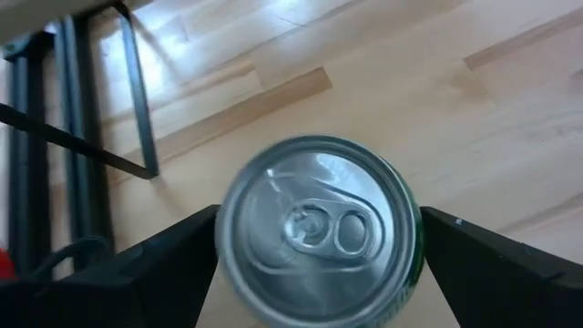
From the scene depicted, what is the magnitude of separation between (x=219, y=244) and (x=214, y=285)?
5.17 inches

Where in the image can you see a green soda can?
(318, 227)

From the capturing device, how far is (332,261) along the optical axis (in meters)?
0.078

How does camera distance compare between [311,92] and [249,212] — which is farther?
[311,92]

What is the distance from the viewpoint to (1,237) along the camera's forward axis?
21.6 centimetres

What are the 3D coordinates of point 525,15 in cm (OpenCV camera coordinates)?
(17.6, -11.5, 22.3)

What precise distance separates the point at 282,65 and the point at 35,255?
234 mm

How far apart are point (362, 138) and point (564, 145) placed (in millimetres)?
129

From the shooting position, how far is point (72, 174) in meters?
0.223

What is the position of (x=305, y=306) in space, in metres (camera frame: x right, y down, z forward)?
(0.003, 0.037, 0.077)

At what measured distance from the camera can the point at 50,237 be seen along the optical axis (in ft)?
0.716

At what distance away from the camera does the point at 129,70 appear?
27.0 cm

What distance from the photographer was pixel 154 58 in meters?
0.272

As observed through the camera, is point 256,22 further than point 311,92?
Yes

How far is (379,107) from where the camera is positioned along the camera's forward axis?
0.220 metres

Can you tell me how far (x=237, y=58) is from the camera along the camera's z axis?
25.6 cm

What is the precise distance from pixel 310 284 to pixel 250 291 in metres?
0.016

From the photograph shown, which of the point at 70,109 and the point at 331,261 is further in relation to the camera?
the point at 70,109
